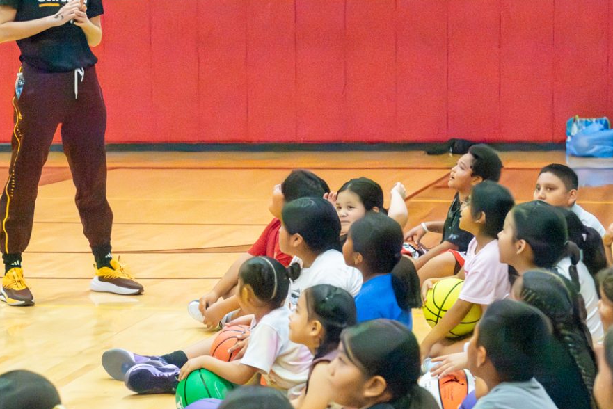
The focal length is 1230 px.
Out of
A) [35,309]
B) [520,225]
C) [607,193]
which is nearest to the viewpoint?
[520,225]

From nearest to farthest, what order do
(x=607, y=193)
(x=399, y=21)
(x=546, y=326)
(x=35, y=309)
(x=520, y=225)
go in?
(x=546, y=326) → (x=520, y=225) → (x=35, y=309) → (x=607, y=193) → (x=399, y=21)

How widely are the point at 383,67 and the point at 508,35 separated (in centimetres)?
148

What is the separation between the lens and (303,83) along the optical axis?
14835mm

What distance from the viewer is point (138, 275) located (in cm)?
701

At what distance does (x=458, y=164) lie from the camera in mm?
5526

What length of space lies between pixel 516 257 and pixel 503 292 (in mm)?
362

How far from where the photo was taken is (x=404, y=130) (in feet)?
48.5

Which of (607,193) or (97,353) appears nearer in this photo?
(97,353)

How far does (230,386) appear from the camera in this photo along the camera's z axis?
3813 mm

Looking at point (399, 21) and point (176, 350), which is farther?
point (399, 21)

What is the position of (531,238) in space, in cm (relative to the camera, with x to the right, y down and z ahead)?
(71, 11, 401)

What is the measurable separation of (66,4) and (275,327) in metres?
2.97

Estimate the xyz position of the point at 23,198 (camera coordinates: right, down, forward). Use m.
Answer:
(-1.44, -0.03, 6.17)

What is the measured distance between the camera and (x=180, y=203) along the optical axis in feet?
33.8

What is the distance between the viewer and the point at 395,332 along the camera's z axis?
104 inches

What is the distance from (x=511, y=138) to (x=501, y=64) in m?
0.87

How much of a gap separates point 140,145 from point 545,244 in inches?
460

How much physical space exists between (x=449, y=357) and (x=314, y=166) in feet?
30.1

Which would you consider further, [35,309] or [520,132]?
[520,132]

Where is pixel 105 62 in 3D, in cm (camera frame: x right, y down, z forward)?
(-249, -176, 1504)

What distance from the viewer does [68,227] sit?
8949 mm

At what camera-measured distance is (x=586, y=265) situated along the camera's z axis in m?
4.51
